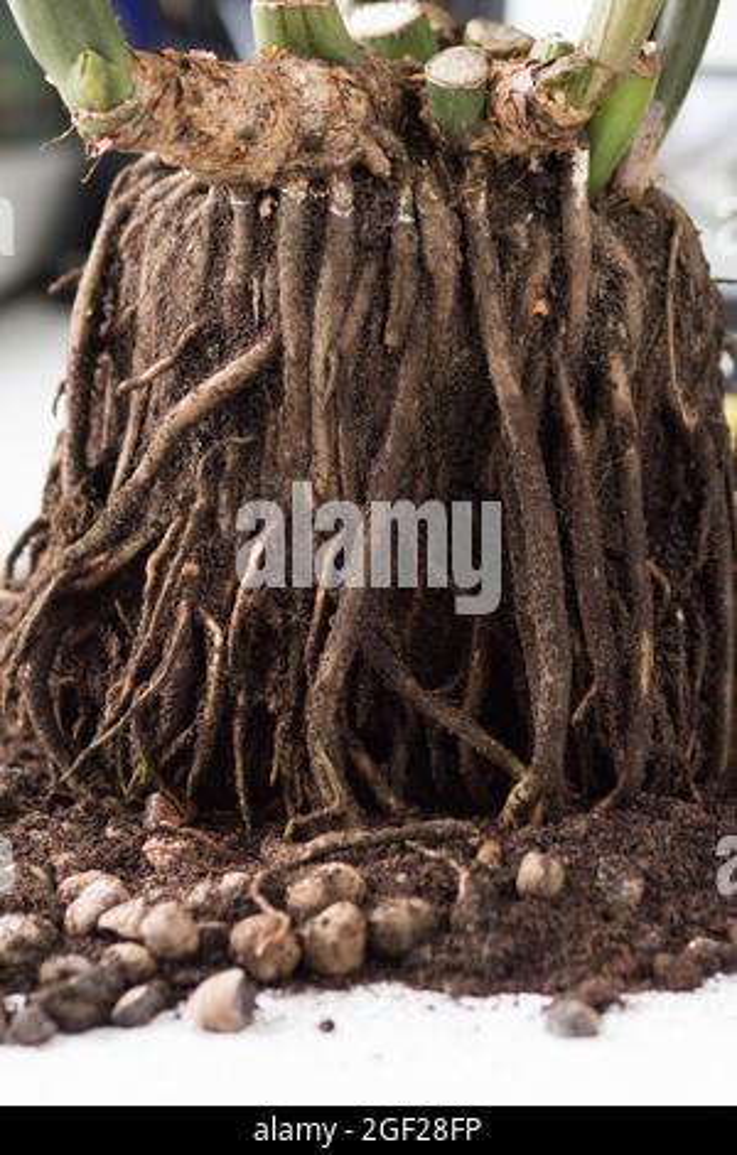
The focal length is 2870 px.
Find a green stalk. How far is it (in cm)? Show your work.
Position in the image: (622, 121)
Edges: (590, 190), (652, 52)
Span in the image = √((652 − 590)² + (190 − 52)²) = 151 px
True span ≈ 3.5 cm
Depth = focal length × true span ÷ span in the image = 2870 × 3.5 ÷ 151 = 66.5 cm
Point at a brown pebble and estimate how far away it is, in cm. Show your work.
Position in the image: (84, 998)
Edges: (50, 1016), (124, 979)
Span in the image = √((124 − 50)² + (1016 − 979)²) = 83 px
True span ≈ 1.7 cm
Depth = focal length × true span ÷ span in the image = 2870 × 1.7 ÷ 83 = 58.8 cm
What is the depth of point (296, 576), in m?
0.67
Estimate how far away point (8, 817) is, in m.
0.69
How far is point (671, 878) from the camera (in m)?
0.65
